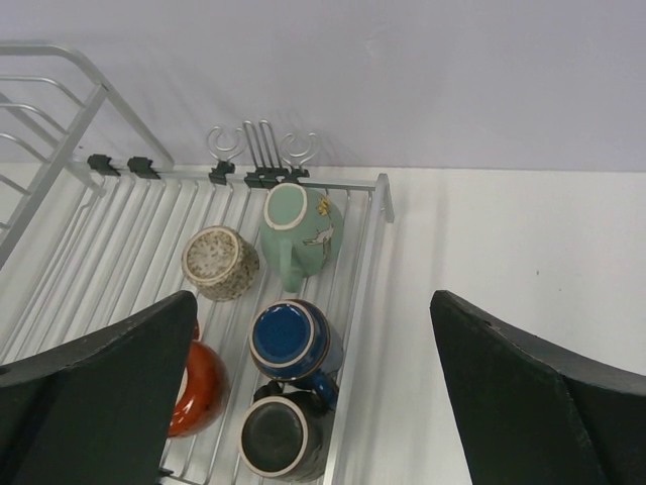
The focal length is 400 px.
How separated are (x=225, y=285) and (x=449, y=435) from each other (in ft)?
0.809

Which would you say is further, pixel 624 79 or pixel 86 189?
pixel 86 189

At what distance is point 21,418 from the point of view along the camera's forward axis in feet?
0.208

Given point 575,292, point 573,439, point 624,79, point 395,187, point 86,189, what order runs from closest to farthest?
point 573,439 < point 624,79 < point 575,292 < point 395,187 < point 86,189

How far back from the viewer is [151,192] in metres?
0.547

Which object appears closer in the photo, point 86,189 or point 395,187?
point 395,187

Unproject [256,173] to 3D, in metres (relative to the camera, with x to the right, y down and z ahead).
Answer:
(-0.073, -0.080, 0.439)

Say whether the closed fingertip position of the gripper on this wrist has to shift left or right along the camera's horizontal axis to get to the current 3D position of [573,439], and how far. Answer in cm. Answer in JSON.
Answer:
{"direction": "right", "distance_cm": 4.7}

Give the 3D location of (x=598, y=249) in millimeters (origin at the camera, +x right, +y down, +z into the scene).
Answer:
(279, 3, 396)

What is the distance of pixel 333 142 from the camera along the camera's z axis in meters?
0.462

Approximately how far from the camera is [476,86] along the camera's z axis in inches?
14.11

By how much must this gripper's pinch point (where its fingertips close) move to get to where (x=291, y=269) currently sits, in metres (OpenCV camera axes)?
(-0.025, 0.001, 0.209)

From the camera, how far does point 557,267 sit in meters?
0.396

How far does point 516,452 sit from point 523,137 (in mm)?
390

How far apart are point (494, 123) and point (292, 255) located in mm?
241

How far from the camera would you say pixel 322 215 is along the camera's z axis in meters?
0.373

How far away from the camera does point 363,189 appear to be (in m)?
0.403

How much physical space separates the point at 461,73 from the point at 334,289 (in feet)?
0.801

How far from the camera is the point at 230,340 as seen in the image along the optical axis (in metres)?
0.431

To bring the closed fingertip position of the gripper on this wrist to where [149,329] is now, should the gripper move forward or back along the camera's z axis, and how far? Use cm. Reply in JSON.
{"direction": "back", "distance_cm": 3.9}

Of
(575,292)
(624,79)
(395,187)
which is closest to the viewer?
(624,79)

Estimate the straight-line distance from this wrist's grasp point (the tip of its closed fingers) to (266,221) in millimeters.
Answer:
222

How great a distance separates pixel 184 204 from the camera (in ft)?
1.733

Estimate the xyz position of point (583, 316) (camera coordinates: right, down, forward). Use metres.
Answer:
(0.248, 0.067, 0.371)

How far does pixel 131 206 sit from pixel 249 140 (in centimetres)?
22.6

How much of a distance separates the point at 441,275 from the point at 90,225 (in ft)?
1.531

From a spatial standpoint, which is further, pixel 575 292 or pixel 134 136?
pixel 134 136
